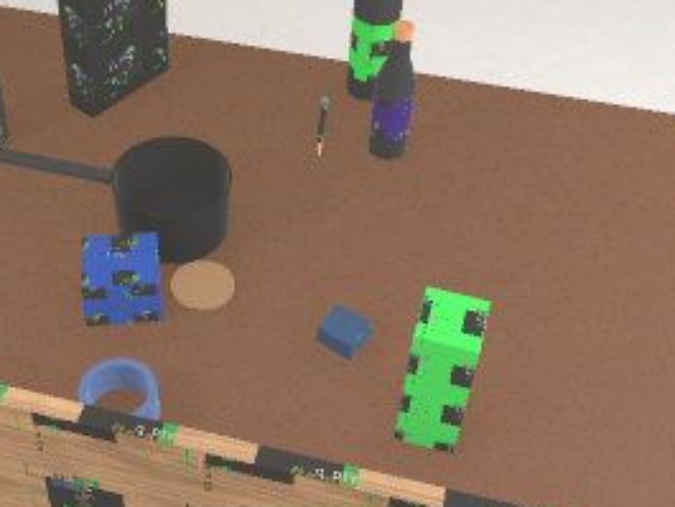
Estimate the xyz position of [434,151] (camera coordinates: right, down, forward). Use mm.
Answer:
(150, -161, 1723)

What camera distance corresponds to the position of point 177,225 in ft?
4.787

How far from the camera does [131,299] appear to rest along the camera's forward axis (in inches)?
55.25

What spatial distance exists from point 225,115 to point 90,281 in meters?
0.471

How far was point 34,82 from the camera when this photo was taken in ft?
5.821

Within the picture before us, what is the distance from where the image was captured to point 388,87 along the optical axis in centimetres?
160.3

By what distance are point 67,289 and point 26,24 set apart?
65.0cm

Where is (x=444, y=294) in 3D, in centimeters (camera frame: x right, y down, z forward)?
(11.9, 4.5, 125.3)

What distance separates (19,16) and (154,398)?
92.4 centimetres

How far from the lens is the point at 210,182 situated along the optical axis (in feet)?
5.247

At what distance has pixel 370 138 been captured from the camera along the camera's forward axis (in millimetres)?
1695

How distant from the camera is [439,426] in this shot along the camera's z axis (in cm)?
131.0

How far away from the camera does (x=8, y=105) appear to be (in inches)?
68.06

